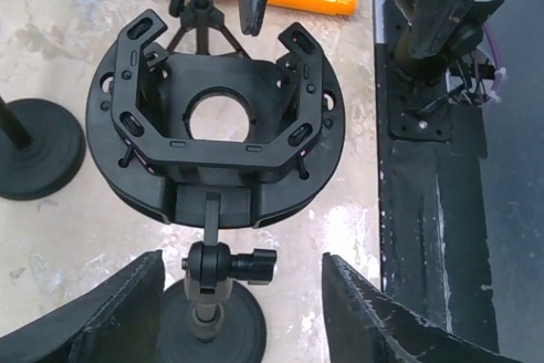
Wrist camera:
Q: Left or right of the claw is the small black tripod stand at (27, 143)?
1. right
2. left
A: 2. left
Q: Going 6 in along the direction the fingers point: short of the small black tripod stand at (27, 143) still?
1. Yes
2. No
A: 1. Yes
